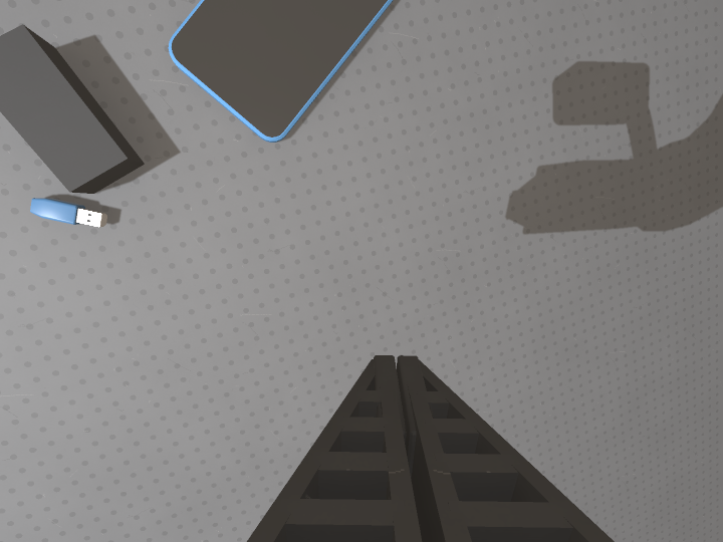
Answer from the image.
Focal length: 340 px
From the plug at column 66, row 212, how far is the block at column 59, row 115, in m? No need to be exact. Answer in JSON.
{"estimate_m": 0.05}

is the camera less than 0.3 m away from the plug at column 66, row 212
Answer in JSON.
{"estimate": true}

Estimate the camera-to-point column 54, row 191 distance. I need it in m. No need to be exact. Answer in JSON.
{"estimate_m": 0.19}

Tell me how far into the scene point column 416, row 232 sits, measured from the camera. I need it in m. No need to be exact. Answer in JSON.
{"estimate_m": 0.25}

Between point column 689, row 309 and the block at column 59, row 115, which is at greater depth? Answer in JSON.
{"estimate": "point column 689, row 309"}

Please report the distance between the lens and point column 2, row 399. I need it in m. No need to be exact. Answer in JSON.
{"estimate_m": 0.21}

